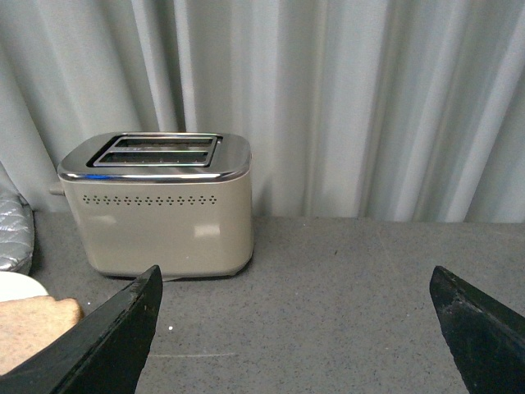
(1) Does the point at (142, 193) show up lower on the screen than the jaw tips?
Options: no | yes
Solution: no
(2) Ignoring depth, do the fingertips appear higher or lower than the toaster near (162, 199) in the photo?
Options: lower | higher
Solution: lower
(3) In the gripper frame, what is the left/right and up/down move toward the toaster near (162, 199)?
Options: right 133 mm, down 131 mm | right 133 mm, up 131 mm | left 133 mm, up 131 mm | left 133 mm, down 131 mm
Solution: left 133 mm, down 131 mm
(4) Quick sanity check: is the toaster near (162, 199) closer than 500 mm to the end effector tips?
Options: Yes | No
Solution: Yes
